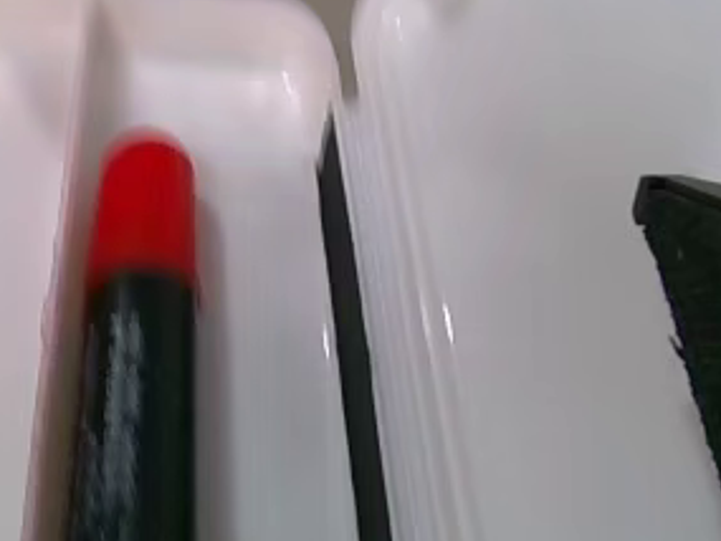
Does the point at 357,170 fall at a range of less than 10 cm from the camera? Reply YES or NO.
NO
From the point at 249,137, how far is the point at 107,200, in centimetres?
4.0 cm
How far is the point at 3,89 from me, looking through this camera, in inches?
7.7 in
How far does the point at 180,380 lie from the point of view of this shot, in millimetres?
155 mm
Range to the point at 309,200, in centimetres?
19.8 cm
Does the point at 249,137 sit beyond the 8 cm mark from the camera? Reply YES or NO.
YES
